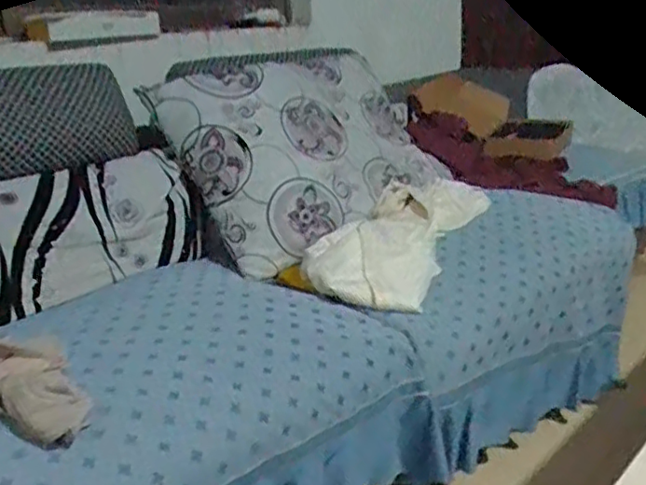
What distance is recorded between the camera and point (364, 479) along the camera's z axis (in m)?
1.135

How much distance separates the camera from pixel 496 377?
131.0 centimetres

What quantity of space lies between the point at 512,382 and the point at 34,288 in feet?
3.291

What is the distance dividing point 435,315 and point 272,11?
139.5 cm

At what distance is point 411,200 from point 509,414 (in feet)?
1.804

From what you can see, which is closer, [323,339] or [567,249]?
[323,339]

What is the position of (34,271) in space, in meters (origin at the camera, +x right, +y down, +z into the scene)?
(-0.566, 0.058, 1.249)

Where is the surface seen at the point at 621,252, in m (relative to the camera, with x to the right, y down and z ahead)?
(0.785, 0.026, 1.671)

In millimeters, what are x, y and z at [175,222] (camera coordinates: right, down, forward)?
(-355, -48, 1533)

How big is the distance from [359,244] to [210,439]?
1.905 feet

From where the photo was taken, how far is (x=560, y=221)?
5.334 feet

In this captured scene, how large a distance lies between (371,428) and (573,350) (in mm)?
666

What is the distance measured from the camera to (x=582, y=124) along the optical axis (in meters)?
2.440

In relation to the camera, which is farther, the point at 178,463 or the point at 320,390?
the point at 320,390

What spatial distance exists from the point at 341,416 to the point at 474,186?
2.855 feet

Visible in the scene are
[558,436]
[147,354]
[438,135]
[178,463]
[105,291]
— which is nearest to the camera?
[178,463]

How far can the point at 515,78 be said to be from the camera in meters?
2.786

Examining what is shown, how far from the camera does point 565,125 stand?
2143 mm

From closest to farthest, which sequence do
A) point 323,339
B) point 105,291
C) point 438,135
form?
point 323,339
point 105,291
point 438,135

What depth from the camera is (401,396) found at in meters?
1.154

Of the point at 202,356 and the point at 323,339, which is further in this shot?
the point at 323,339

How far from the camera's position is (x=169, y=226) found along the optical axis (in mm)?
1498

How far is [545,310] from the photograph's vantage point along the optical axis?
4.602 feet
